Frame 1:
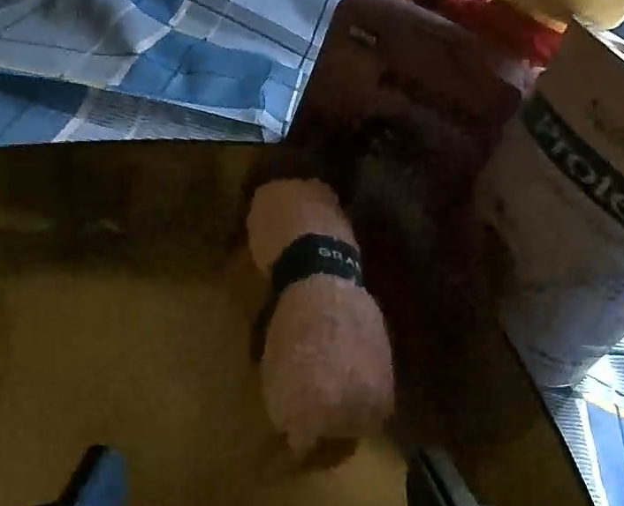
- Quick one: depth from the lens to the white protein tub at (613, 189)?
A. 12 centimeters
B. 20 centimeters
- B
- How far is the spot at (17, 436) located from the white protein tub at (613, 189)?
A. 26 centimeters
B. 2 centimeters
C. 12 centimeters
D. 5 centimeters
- A
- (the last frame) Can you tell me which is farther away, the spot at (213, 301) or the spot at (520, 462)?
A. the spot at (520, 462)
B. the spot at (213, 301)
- B
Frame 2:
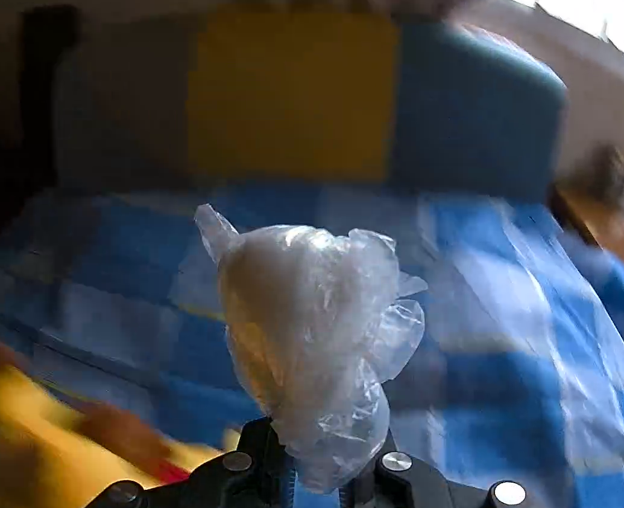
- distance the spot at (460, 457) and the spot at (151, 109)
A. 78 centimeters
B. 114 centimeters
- A
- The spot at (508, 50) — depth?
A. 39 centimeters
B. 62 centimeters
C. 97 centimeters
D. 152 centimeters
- B
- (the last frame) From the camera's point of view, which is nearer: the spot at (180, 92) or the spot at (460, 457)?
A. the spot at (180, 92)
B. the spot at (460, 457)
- B
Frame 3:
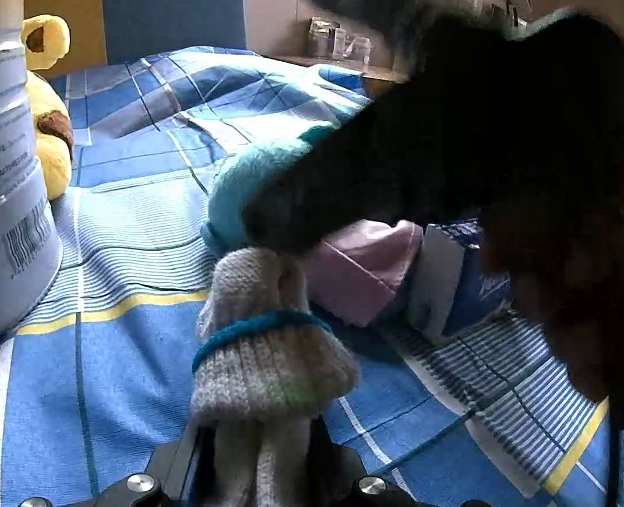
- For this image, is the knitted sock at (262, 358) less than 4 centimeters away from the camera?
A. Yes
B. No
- B
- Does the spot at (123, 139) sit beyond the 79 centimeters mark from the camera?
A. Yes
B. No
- B
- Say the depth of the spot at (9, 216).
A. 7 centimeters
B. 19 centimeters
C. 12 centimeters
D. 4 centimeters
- C
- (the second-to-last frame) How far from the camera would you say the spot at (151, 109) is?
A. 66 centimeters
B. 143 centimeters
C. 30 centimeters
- A
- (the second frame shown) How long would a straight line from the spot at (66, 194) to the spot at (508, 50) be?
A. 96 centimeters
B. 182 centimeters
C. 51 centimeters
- A
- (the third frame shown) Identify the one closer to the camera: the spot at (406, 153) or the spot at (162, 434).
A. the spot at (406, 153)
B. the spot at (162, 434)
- A
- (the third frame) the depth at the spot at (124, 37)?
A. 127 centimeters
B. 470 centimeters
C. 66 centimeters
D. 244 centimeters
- C
